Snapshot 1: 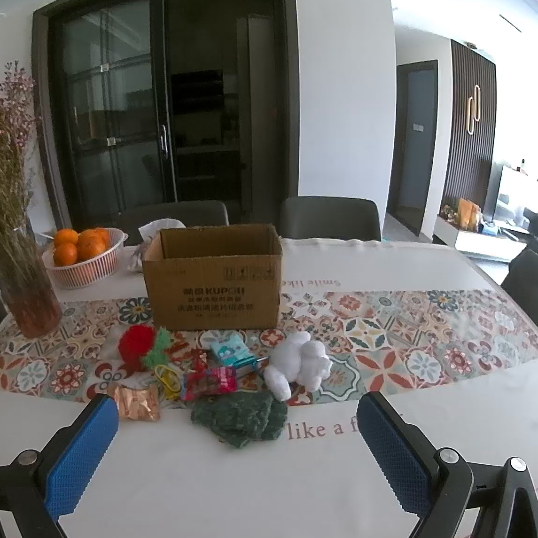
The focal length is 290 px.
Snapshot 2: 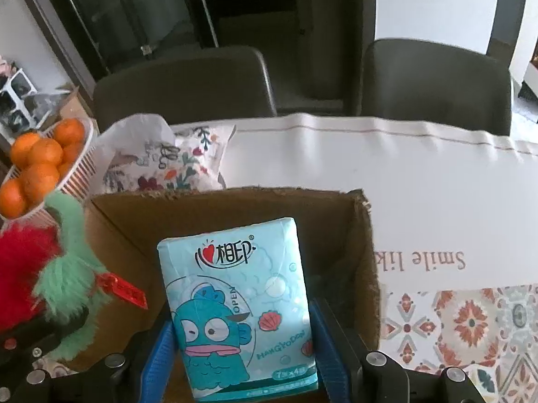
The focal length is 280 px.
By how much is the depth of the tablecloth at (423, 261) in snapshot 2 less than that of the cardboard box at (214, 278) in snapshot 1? 6.9 in
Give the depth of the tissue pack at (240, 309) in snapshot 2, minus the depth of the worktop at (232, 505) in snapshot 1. -7.6 in
